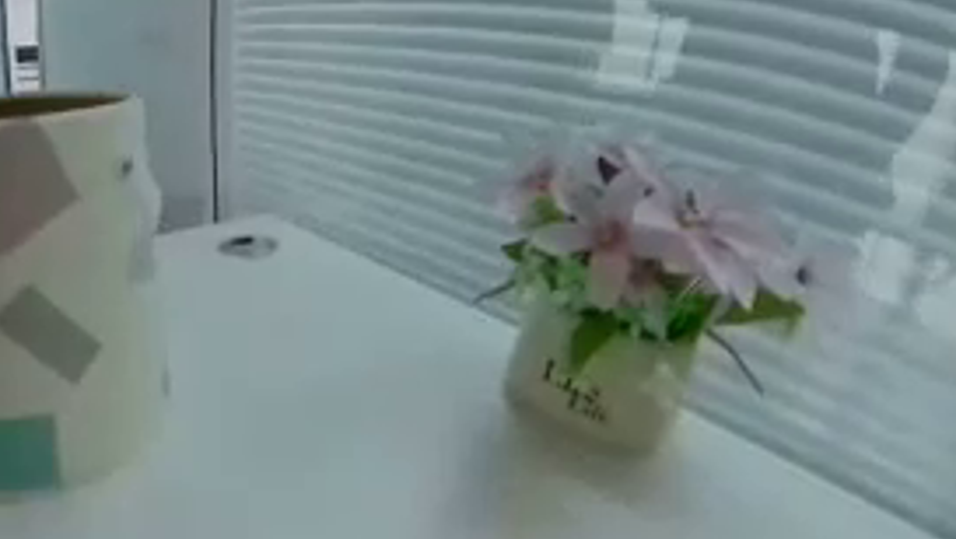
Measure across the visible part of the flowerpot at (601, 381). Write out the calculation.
Physical size ≈ 10.8 cm
Edge pixels: (513, 359), (679, 402)
Apparent size = √((679 - 513)² + (402 - 359)²) = 171 px
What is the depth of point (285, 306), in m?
0.454
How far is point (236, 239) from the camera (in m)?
0.580
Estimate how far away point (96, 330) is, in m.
0.236
